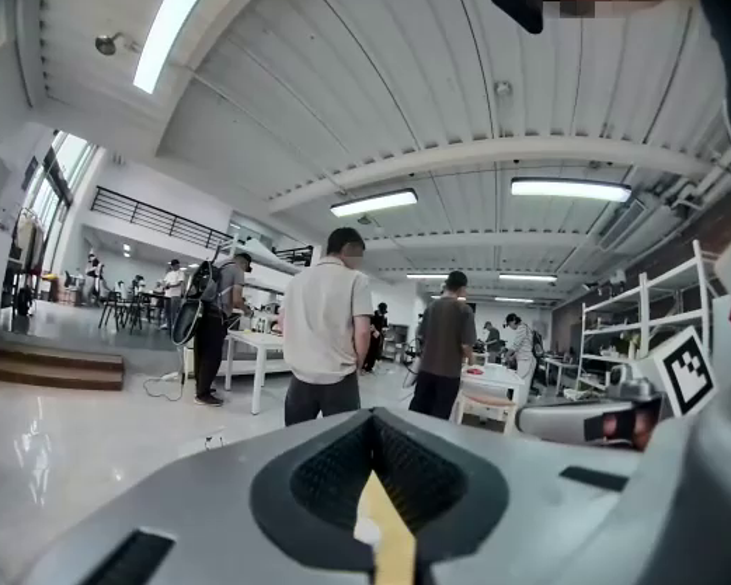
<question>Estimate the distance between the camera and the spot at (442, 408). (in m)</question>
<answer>1.39 m</answer>
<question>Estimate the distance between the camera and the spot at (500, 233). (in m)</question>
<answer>3.13 m</answer>
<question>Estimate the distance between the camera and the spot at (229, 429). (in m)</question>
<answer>1.39 m</answer>
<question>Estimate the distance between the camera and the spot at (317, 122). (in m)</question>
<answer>1.76 m</answer>
